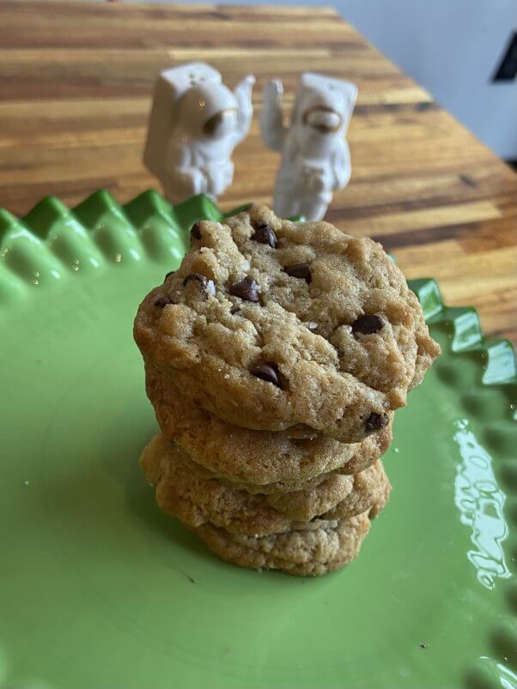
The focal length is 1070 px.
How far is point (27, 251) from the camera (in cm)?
56.7
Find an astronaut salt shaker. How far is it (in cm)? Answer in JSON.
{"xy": [310, 142], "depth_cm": 65.2}
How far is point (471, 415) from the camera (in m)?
0.577
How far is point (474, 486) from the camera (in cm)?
54.0
